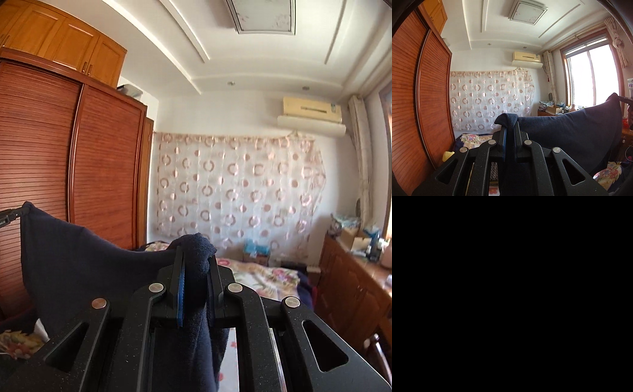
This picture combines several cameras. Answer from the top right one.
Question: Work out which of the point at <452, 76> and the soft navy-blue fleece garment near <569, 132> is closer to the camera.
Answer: soft navy-blue fleece garment near <569, 132>

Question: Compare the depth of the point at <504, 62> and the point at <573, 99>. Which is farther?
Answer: point at <504, 62>

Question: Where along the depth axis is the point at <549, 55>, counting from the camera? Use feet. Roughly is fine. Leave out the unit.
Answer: 7

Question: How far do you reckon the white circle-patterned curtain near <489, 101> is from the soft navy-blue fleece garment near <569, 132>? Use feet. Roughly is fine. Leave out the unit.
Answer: 7

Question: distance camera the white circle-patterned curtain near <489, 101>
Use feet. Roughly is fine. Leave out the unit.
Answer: 7

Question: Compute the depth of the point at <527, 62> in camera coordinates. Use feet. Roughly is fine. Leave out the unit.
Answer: 7

